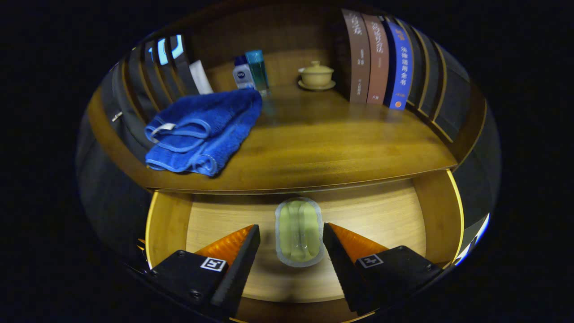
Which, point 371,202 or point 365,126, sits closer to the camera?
point 365,126

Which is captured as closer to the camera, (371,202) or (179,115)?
(179,115)

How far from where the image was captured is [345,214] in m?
0.223

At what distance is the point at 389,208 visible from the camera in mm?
214

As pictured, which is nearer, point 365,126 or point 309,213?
point 365,126

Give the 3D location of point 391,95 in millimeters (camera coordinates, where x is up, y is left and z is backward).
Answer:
(159, -195, -199)

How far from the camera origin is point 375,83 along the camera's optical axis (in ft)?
0.642

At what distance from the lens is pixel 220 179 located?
157 millimetres

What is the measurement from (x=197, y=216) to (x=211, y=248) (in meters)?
0.221

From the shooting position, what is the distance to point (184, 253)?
0.197ft

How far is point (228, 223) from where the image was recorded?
23.8 centimetres

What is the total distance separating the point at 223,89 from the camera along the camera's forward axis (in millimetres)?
348

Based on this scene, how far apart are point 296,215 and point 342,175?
0.401ft

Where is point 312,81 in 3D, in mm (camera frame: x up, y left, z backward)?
(215, -48, -267)

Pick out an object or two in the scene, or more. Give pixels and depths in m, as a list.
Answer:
- pale green packet (298, 232): 0.208 m
- folded blue towel (202, 133): 0.156 m
- drawer (394, 215): 0.204 m
- worktop (323, 148): 0.171 m

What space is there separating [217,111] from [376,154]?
0.681 ft

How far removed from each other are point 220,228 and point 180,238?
0.105 meters

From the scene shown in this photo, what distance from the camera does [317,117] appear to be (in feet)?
0.715
